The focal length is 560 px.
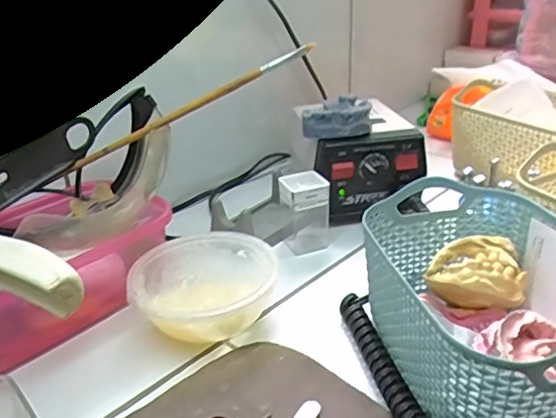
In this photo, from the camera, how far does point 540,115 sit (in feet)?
1.857

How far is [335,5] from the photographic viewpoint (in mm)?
690

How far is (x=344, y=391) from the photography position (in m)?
0.332

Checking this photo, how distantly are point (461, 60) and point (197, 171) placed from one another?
45.2cm

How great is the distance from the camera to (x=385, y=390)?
0.326 metres

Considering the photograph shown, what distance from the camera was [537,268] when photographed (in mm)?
366

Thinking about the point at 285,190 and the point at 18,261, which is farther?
the point at 285,190

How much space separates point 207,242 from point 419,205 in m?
0.190

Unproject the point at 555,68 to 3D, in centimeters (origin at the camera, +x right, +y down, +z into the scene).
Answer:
(33.9, -17.1, 68.2)

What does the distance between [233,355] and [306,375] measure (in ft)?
0.170

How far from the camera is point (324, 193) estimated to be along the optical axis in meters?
0.462

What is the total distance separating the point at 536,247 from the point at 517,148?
0.601ft

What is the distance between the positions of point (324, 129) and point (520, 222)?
0.182 metres

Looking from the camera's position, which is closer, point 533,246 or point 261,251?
point 533,246

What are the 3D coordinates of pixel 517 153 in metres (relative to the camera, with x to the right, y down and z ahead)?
(0.225, -0.052, 0.523)

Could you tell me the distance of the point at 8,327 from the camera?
0.367 meters

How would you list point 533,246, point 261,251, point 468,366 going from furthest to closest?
point 261,251, point 533,246, point 468,366

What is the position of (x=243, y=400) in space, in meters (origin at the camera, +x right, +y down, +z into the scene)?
(-0.020, 0.114, 0.331)

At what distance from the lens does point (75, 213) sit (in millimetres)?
395

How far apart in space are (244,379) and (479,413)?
0.143 meters

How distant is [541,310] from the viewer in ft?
1.184

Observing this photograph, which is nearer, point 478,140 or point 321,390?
point 321,390

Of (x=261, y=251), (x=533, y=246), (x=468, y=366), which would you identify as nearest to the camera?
(x=468, y=366)
